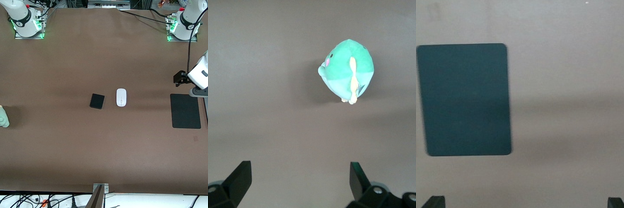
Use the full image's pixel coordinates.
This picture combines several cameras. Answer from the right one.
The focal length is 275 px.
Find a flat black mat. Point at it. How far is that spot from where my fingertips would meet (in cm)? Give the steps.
Where the fingertips would meet: at (526, 203), depth ≈ 16.4 cm
Flat black mat: at (465, 100), depth ≈ 50.1 cm
Forward = object depth − fingertip depth = 50.1 − 16.4 = 33.7 cm
Right of the fingertips ≈ -13.4 cm
Down from the fingertips ≈ -6.2 cm
Total distance = √(forward² + right² + down²) = √(33.7² + (-13.4)² + (-6.2)²) = 36.8 cm
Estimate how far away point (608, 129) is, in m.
0.518
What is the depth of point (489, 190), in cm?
53.7
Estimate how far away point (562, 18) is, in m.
0.478
